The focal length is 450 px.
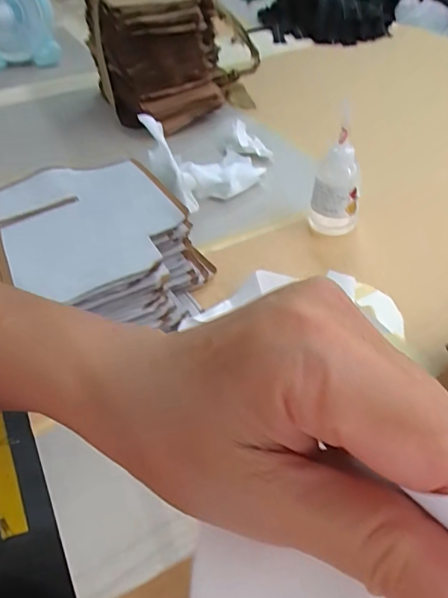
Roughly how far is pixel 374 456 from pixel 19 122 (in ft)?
3.811

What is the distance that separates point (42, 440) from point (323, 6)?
1.255 metres

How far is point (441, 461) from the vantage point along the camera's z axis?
9.1 cm

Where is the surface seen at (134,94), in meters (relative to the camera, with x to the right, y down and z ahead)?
(-0.160, -0.366, 0.810)

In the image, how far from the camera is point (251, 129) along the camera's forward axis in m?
0.963

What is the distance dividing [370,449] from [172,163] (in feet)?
1.989

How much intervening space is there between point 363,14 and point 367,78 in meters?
0.152

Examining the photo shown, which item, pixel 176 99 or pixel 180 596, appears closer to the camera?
pixel 180 596

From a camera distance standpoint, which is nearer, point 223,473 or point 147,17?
point 223,473

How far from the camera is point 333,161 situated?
0.558 m

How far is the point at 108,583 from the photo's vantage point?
32.2 centimetres

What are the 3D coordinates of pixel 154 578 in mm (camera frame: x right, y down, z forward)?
(-50, 201, 326)

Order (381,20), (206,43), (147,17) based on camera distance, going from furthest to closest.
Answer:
(381,20), (206,43), (147,17)

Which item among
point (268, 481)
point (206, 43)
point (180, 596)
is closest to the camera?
point (268, 481)

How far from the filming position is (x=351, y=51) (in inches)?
47.85

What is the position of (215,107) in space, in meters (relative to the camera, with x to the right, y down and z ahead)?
(-0.016, -0.377, 0.891)

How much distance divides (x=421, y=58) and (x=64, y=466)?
49.98 inches

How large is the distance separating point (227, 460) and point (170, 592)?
26.9 centimetres

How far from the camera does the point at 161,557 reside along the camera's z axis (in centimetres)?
33.6

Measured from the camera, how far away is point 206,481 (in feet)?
0.386

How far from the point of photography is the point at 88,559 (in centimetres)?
33.6

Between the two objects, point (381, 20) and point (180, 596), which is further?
point (381, 20)

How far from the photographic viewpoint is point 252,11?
1488 mm
